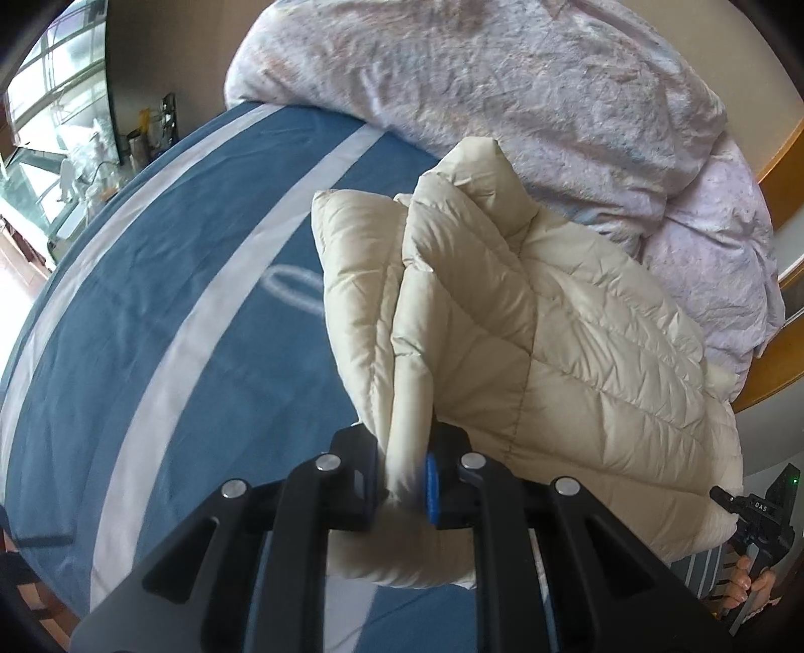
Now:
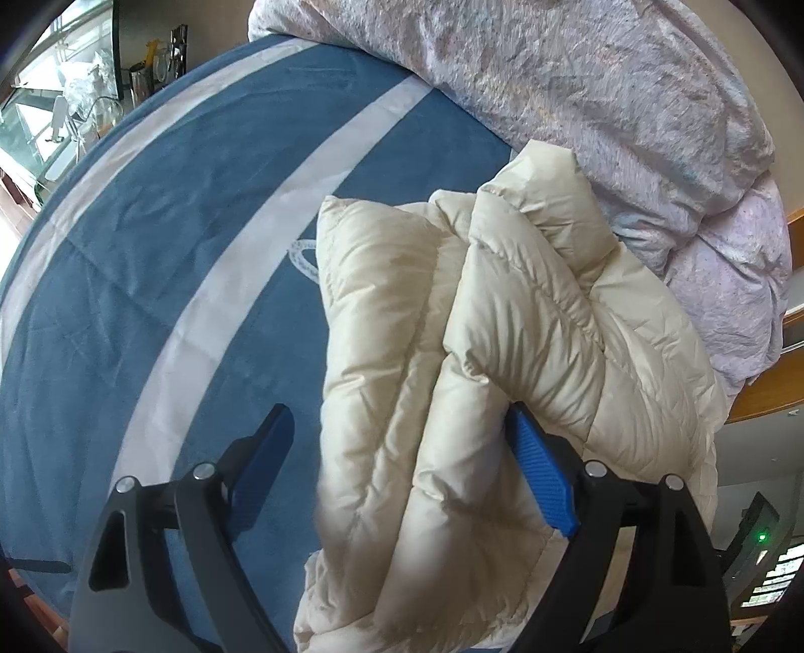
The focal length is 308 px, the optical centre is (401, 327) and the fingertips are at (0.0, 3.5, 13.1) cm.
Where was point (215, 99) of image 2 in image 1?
[202, 164]
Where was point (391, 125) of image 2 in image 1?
[344, 170]
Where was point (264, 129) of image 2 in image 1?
[240, 185]
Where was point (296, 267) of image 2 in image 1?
[266, 289]
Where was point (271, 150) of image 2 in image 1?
[246, 202]
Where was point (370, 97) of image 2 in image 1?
[327, 149]
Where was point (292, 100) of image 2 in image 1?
[261, 160]
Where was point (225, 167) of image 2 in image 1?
[211, 218]
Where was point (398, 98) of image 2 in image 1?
[352, 146]
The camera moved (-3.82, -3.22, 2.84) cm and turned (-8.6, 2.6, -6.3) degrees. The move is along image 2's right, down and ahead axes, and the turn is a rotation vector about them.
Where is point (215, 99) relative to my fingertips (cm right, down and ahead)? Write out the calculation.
In image 1: (202, 164)
Lens distortion: too large to triangulate
Estimated depth ≈ 15.4 cm
Right of the camera ≈ -14.3 cm
Down from the camera ≈ -17.5 cm
From the fingertips = (right, down, depth) - fingertips = (-14.3, -17.5, 15.4) - (0.0, 3.5, 13.1) = (-14.3, -21.0, 2.3) cm
Would the fingertips close on that exact spot? no
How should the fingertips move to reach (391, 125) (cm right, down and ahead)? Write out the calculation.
In image 1: (344, 170)
Lens distortion: too large to triangulate
Estimated depth ≈ 20.7 cm
Right of the camera ≈ -0.8 cm
Down from the camera ≈ -16.0 cm
From the fingertips = (right, down, depth) - fingertips = (-0.8, -16.0, 20.7) - (0.0, 3.5, 13.1) = (-0.8, -19.5, 7.6) cm
Would the fingertips close on that exact spot? no
